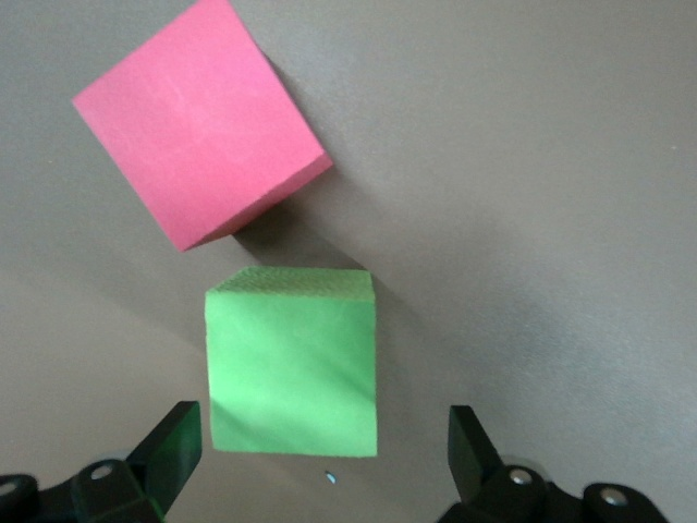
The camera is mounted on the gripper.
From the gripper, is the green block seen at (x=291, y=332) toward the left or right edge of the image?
Left
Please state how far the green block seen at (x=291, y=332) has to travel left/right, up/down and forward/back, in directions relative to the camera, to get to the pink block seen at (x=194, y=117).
Left by 2.9 centimetres; up by 7.0 centimetres; back by 1.3 centimetres
